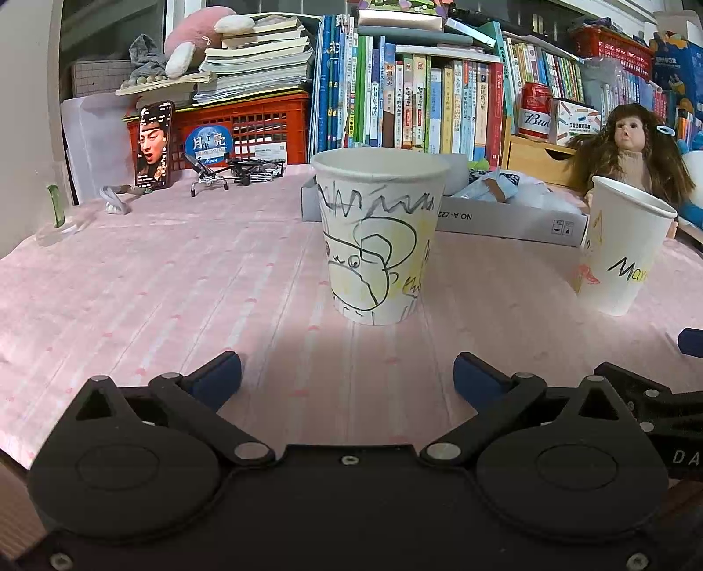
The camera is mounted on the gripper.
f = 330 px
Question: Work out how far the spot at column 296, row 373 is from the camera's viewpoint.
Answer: 15.2 cm

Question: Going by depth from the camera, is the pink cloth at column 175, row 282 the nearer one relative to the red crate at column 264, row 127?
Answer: yes

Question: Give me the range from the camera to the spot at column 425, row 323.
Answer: 18.7 cm

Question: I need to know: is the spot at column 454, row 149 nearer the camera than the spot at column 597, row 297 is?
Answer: no

